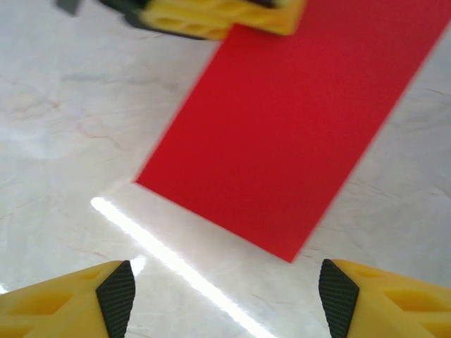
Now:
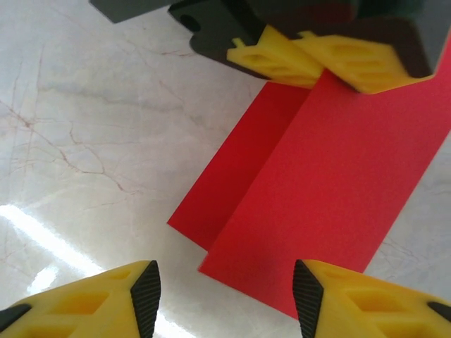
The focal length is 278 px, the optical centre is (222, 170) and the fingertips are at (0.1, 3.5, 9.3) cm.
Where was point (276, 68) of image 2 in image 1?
[192, 27]
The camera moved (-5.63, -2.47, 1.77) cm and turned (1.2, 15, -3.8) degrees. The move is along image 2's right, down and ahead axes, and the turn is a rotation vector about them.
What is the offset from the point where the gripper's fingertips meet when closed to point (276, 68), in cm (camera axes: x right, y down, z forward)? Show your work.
In image 1: (192, 27)
Lens distortion: small
Without the rotation = (192, 27) rotated by (-1.2, -15, 3.8) degrees = (125, 22)
Parallax in x = 125 - 276 = -151 px
Pixels from centre = 125 - 222 = -97 px
Depth = (focal length · move right - pixels from centre · move ahead) / parallax = (278 · (-5.63) - (-97) · 1.77) / (-151) = (-1565.14 - (-171.69)) / (-151) = -1393.45 / (-151) = 9.2 cm
Right of the camera = (x - centre x) · depth / focal length = (276 - 222) · 9.2 / 278 = 1.8 cm
Down from the camera = (y - centre y) · depth / focal length = (68 - 170) · 9.2 / 278 = -3.4 cm
Offset = (right, down, depth) - fingertips = (1.8, -3.4, 9.2) - (0.1, 3.5, 9.3) = (1.7, -6.9, -0.1) cm
Would the fingertips close on that exact spot? no
